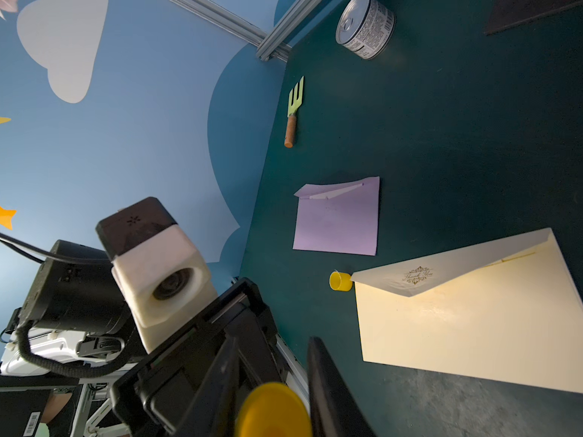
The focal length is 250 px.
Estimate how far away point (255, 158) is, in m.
0.789
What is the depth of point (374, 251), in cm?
35.8
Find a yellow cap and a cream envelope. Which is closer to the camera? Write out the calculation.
Yellow cap: at (273, 420), depth ≈ 7.2 cm
Cream envelope: at (479, 310), depth ≈ 24.1 cm
Compare the depths: 7.2 < 24.1
Closer: yellow cap
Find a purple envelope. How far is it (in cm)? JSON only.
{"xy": [336, 226], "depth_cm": 44.0}
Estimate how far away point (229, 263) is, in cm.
79.6
